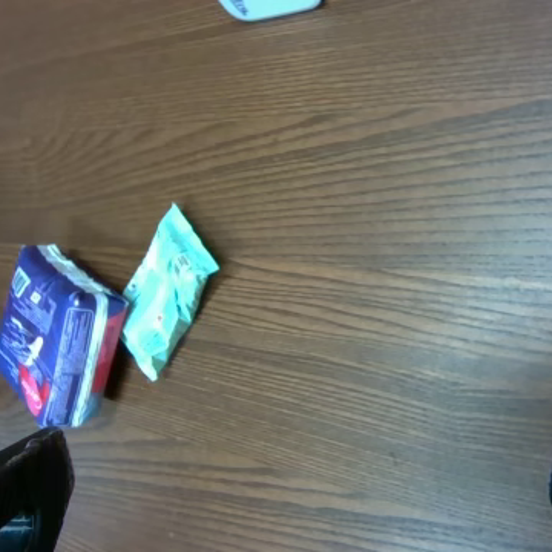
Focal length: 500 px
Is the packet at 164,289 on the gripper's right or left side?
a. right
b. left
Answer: b. left
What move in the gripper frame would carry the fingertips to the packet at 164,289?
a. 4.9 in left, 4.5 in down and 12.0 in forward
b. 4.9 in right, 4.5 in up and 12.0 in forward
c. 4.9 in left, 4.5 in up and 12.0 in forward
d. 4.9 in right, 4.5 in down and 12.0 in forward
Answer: a. 4.9 in left, 4.5 in down and 12.0 in forward
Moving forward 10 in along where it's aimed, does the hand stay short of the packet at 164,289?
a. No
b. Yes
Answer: b. Yes
